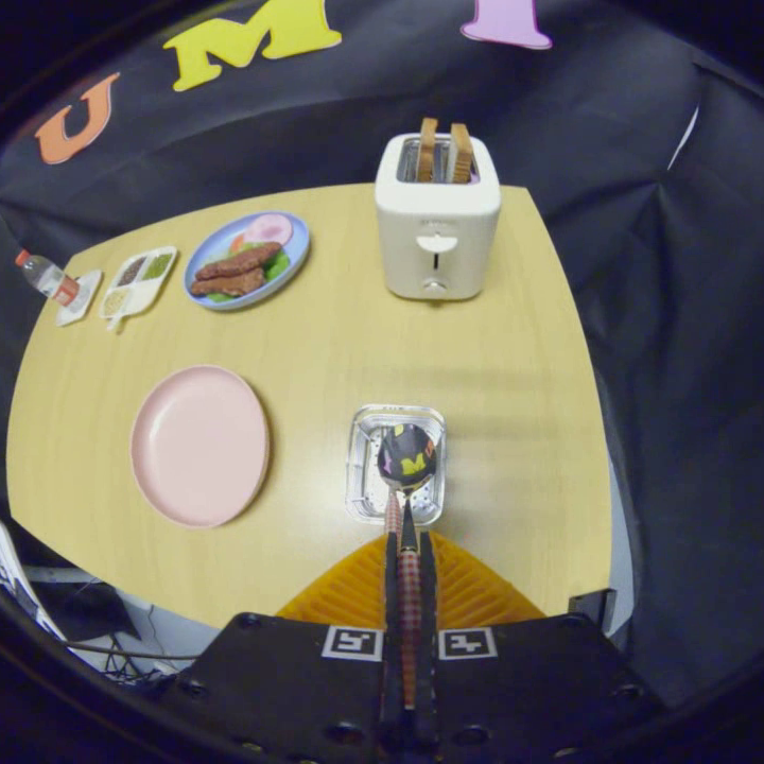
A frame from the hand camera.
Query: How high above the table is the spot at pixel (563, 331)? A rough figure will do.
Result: 0 inches
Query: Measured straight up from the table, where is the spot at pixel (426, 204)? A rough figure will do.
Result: 7 inches
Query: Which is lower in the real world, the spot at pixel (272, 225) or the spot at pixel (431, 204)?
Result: The spot at pixel (272, 225)
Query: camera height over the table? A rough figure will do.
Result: 14 inches
